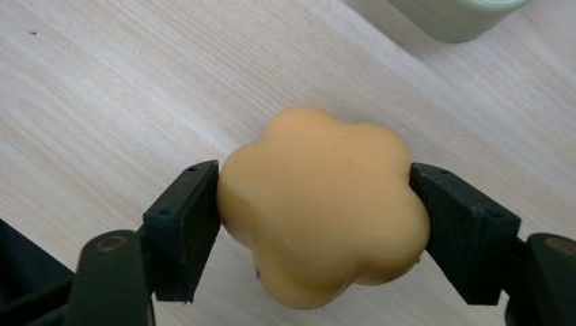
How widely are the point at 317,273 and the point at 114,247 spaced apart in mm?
46

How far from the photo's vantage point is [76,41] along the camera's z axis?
15.3 centimetres

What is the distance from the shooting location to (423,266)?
5.87 inches

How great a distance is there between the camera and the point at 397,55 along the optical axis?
5.48 inches

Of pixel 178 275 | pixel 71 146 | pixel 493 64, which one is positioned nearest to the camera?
pixel 178 275

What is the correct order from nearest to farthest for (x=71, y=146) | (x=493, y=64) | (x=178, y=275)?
(x=178, y=275) → (x=493, y=64) → (x=71, y=146)

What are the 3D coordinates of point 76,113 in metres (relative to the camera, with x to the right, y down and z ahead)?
(-0.112, -0.026, 0.156)

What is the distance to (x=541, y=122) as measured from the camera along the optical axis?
0.450 ft

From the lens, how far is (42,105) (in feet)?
0.52

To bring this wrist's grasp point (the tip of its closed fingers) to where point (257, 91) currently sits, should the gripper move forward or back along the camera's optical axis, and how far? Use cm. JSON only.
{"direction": "forward", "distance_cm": 3.4}

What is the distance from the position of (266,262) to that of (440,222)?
0.05 m

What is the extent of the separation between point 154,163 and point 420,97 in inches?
5.43

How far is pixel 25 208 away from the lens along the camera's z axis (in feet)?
0.54

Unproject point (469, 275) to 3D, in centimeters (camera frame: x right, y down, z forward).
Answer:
(4.2, 2.6, 6.7)

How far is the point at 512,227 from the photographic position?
2.47 inches

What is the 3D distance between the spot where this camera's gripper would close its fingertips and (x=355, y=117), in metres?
0.05

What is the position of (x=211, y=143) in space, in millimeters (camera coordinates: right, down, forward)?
(-39, -10, 151)

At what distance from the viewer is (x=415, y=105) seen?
141 mm

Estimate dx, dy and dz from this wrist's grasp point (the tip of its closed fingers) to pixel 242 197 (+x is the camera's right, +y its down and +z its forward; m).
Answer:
(-0.020, 0.002, -0.038)

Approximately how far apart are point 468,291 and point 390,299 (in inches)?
3.72

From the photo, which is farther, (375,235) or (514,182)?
(514,182)

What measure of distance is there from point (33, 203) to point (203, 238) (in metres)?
0.15

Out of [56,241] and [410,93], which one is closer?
[410,93]

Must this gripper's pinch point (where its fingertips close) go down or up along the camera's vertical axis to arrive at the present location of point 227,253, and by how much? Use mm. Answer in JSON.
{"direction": "down", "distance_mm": 42}

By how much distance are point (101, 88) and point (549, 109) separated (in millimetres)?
220

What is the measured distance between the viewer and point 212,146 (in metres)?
0.15

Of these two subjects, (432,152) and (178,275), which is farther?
(432,152)
